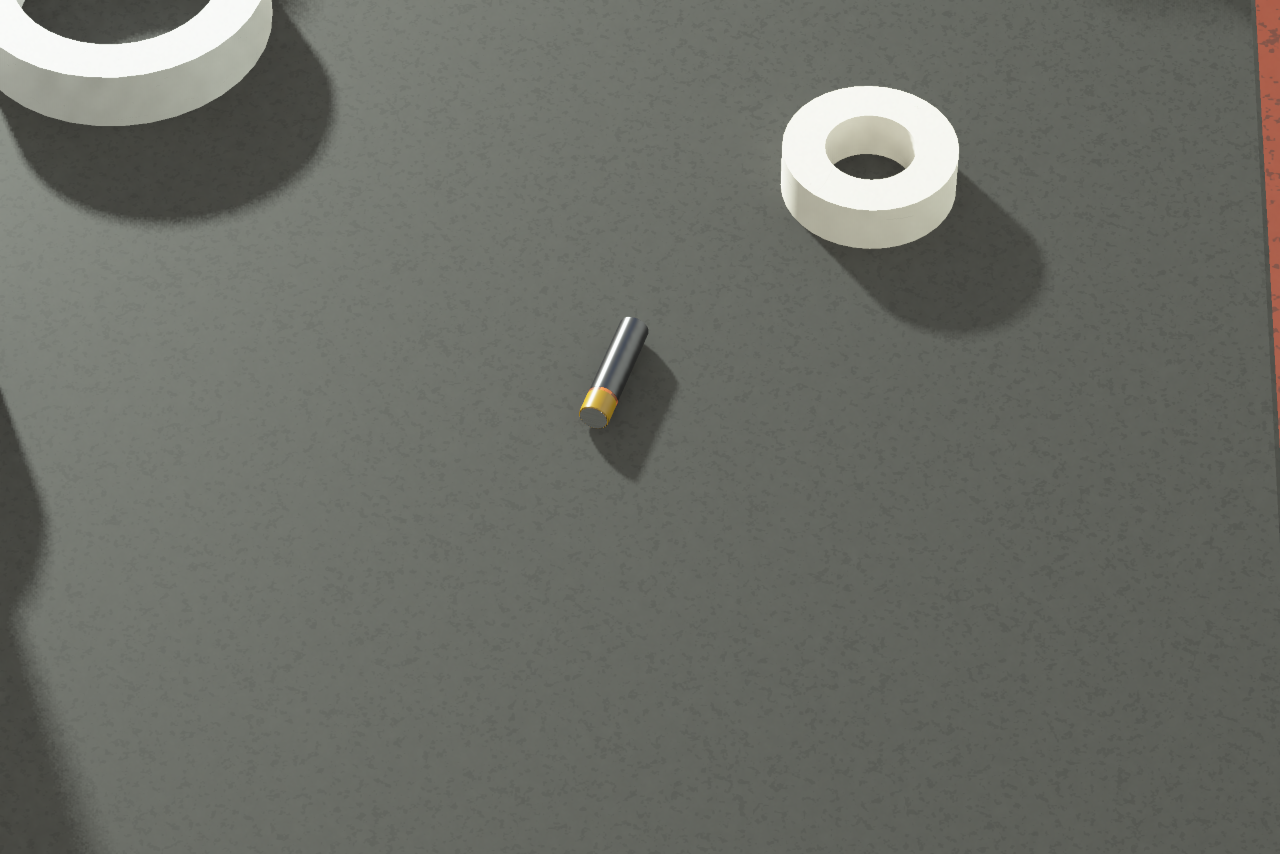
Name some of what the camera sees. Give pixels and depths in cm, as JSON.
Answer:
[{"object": "battery", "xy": [613, 372], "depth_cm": 152.2}]

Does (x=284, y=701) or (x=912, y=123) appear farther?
(x=912, y=123)

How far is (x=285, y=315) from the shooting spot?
1.553m

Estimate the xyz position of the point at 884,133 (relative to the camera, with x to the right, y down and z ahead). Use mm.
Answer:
(86, -104, 1598)

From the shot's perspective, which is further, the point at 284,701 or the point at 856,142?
the point at 856,142

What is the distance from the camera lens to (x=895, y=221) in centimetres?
156.7

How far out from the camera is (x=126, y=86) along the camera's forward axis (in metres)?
1.600

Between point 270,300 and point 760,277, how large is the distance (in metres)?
0.169

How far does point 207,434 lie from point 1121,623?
0.312 metres

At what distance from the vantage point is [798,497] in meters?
1.499

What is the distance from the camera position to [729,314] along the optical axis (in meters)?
1.554

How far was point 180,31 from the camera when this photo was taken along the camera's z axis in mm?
1612

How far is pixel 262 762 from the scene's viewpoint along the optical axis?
4.672 ft

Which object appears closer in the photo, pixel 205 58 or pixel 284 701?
pixel 284 701

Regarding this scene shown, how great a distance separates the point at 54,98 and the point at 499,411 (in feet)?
0.701

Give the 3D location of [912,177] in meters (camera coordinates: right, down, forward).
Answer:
(0.095, -0.087, 1.572)

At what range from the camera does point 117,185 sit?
159.4cm

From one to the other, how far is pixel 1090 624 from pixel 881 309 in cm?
15.3
